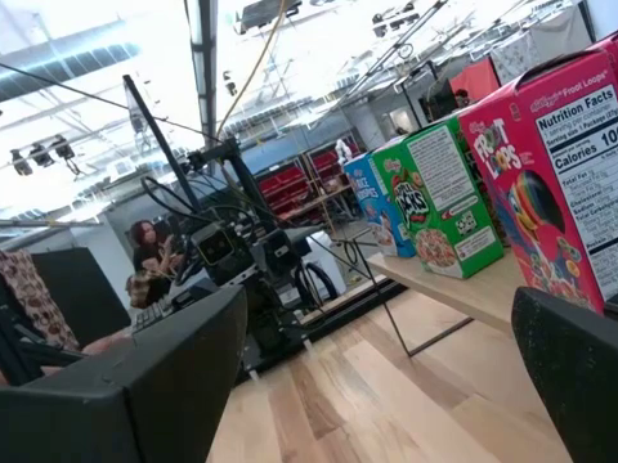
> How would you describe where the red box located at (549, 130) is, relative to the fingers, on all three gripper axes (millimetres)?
76mm to the right, 35mm up and 85mm forward
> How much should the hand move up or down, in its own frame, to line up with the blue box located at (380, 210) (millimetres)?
82mm down
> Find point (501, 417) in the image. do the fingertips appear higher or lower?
higher
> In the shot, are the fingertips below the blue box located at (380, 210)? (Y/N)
Y
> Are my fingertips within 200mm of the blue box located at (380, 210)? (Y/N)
N
